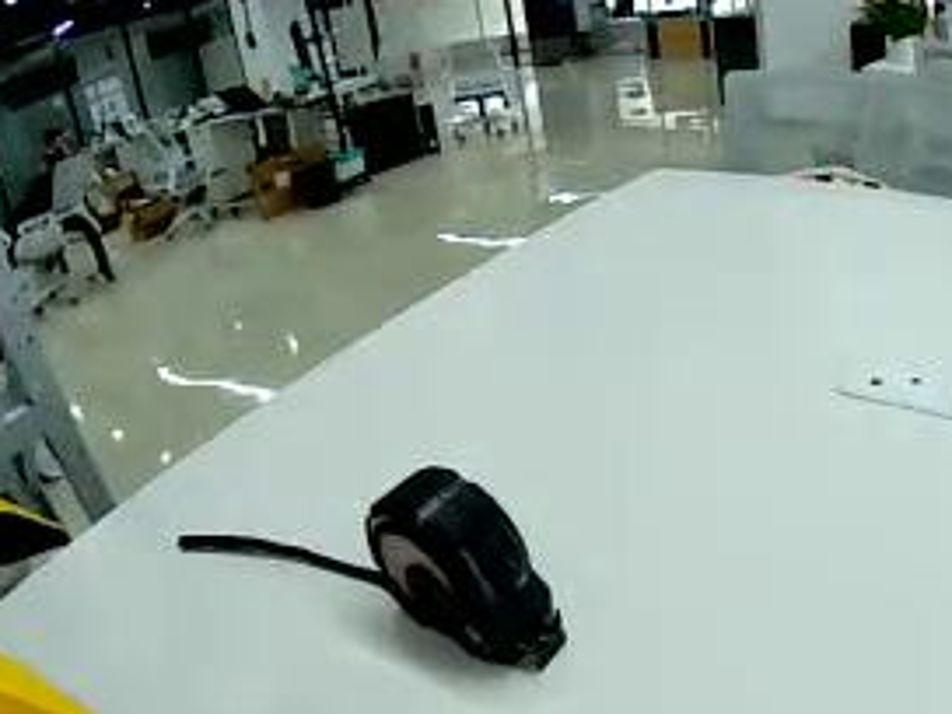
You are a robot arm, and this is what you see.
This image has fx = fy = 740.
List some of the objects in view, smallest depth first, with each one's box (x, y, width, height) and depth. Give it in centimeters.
1. black tape measure: [178, 466, 389, 206], 33.5 cm
2. white office chair: [721, 70, 154, 105], 104.6 cm
3. white office chair: [10, 154, 88, 154], 369.3 cm
4. cardboard box: [248, 144, 81, 76], 438.2 cm

